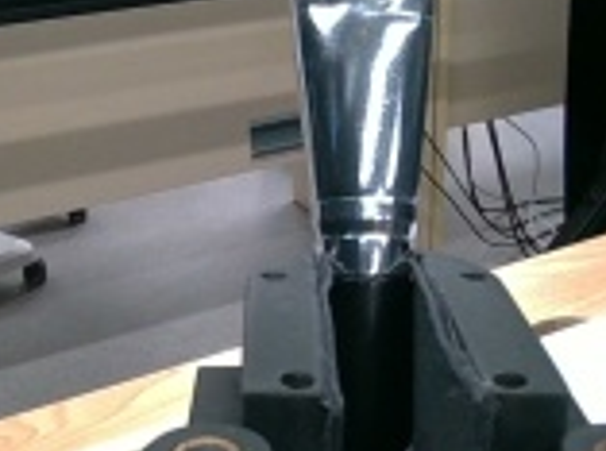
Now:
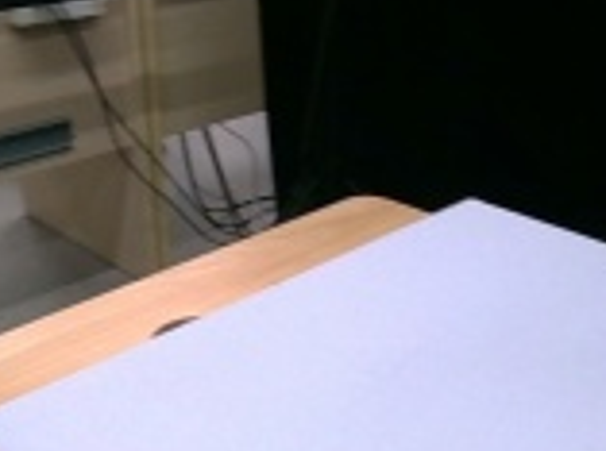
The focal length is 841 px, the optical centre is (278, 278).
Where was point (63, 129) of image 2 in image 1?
hidden
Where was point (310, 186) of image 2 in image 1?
out of view
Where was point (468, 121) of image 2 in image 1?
out of view
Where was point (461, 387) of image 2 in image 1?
out of view
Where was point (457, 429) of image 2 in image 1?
out of view
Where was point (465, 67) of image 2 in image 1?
out of view
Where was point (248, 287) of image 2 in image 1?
out of view
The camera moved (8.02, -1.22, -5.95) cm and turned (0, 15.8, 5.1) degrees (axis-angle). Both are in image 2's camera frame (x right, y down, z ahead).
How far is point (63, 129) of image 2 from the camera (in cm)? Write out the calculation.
In image 1: hidden, so can't triangulate
Depth by eye ≈ 153.9 cm
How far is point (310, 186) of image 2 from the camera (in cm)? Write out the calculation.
In image 1: out of view, so can't triangulate
Depth by eye ≈ 157.0 cm
